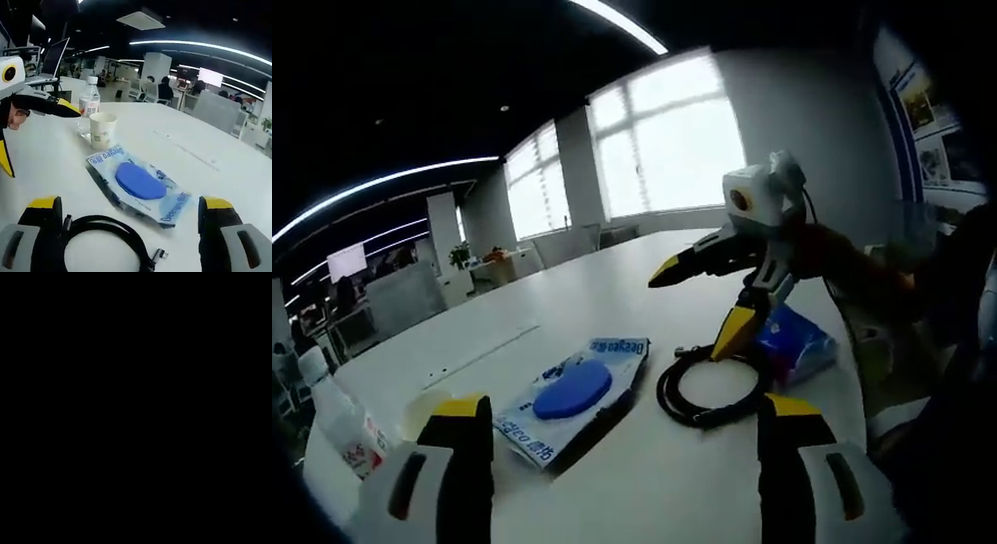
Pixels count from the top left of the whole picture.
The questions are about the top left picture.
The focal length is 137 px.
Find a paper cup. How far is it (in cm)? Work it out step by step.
Location: (102, 131)
Edge pixels: (90, 131), (115, 131)
Apparent size = 115 - 90 = 25 px
True size: about 6.1 cm
Distance from the camera = focal length * true size / apparent size = 137 * 6.1 / 25 = 33.4 cm
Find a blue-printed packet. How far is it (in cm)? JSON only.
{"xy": [140, 184], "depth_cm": 24.0}
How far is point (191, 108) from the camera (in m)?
2.29
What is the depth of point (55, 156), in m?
0.29
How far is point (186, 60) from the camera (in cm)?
422.8
